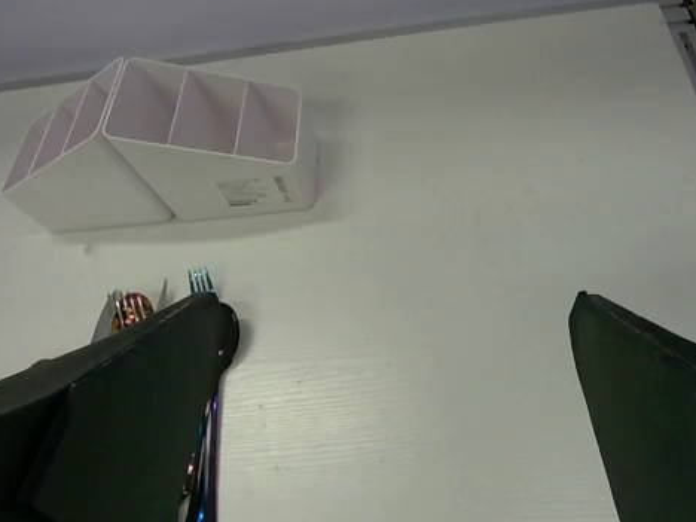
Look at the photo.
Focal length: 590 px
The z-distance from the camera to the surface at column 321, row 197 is 57.4 cm.
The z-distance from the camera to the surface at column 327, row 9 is 68.4 cm.
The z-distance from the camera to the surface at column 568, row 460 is 41.1 cm.
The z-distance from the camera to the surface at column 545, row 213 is 51.0 cm.
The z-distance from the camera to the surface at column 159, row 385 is 11.6 cm.
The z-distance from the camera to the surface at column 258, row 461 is 46.1 cm.
